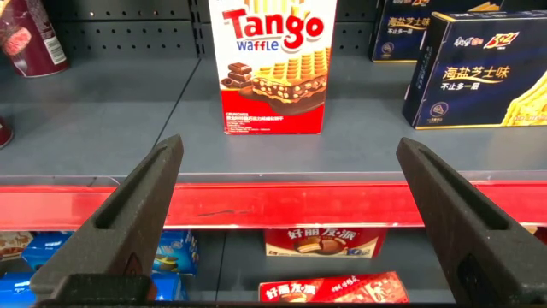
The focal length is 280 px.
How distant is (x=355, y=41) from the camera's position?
0.458m

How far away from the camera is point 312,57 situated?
0.232 metres

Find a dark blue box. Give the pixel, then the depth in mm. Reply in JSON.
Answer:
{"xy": [479, 69], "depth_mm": 246}

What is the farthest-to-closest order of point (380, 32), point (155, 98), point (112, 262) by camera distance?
point (380, 32) > point (155, 98) > point (112, 262)

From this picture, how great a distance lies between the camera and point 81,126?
0.976 ft

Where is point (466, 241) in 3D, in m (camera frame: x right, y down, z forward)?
(0.055, 0.025, 0.078)

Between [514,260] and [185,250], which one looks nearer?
[514,260]

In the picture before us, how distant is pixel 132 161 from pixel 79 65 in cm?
30.7

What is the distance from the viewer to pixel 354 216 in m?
0.234

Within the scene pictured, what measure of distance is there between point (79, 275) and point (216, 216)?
18.0 centimetres

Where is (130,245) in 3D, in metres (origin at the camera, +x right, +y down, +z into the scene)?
(-0.038, 0.025, 0.074)

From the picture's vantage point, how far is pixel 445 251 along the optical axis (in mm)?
88

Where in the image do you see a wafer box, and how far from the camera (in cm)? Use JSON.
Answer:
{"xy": [273, 63], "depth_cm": 23.5}

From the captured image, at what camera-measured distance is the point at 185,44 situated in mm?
490

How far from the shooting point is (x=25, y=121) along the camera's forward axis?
1.020 ft

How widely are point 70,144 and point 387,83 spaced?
1.227 feet

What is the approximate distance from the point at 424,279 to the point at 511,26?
0.508m

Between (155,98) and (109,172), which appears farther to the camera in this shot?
(155,98)

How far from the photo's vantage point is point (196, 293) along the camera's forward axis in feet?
1.805
